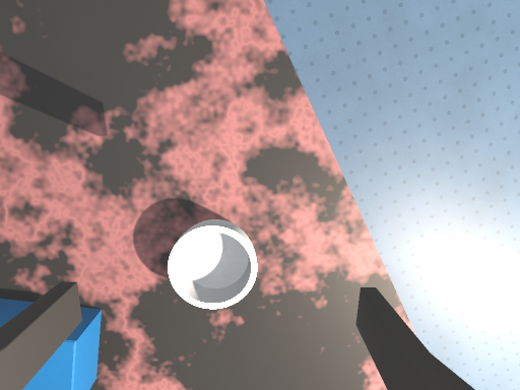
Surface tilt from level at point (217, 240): 0 degrees
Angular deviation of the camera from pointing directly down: 12 degrees
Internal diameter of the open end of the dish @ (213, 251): 0.04 m
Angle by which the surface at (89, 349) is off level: 90 degrees
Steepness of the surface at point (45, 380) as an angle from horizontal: 0 degrees
